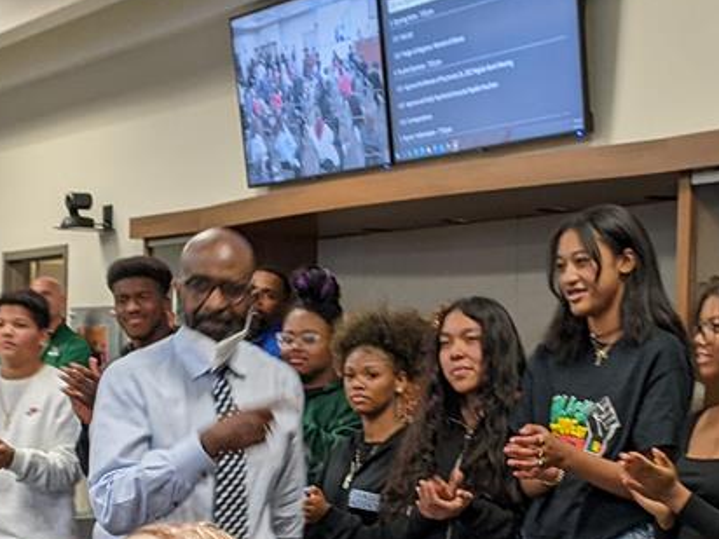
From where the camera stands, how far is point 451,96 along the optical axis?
19.5 ft

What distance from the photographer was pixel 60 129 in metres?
9.29

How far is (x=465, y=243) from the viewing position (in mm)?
6567

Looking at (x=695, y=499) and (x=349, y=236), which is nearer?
(x=695, y=499)

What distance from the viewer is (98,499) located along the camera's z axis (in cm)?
362

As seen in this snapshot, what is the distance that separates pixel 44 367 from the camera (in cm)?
557

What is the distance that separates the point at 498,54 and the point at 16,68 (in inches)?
178

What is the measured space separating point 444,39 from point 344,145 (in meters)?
0.76

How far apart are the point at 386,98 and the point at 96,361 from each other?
141 cm

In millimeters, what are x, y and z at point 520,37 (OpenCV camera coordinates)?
(517, -742, 5604)

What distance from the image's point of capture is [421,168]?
6.14 meters

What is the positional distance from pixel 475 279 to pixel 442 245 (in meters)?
0.28

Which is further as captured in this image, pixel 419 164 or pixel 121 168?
pixel 121 168

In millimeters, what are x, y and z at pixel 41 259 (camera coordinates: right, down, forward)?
(-1697, -52, 9441)

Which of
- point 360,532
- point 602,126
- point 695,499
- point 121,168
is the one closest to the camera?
point 695,499

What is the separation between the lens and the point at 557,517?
3.56 metres

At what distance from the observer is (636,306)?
11.8 ft

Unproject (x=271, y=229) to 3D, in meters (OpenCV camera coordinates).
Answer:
(-0.36, -0.16, 7.17)

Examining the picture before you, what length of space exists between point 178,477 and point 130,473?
104 millimetres

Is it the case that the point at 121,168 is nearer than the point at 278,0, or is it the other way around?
the point at 278,0

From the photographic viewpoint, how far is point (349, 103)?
6.50 m

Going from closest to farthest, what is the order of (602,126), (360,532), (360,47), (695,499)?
(695,499), (360,532), (602,126), (360,47)

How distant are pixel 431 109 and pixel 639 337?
8.42 feet
